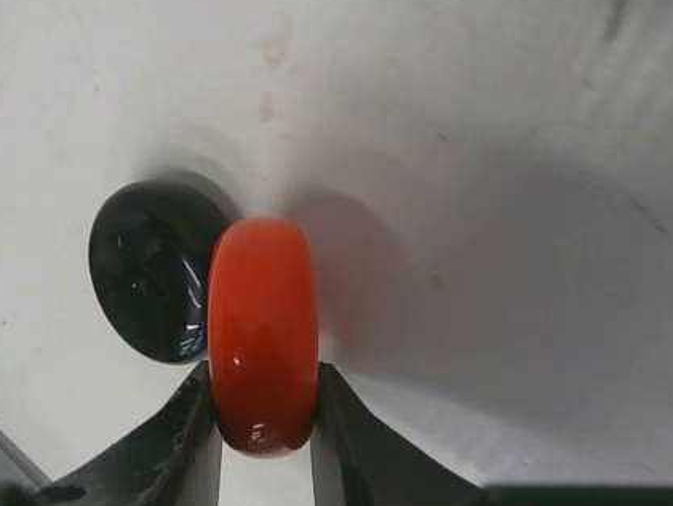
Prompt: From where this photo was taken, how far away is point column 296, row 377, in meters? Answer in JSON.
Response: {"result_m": 0.109}

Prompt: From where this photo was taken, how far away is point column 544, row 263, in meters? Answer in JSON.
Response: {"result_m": 0.121}

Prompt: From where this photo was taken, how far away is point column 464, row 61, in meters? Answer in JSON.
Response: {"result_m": 0.120}

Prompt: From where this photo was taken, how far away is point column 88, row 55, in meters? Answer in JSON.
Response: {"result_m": 0.170}

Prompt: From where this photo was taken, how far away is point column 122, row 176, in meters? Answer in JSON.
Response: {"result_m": 0.176}

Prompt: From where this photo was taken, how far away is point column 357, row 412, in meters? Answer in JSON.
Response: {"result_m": 0.107}

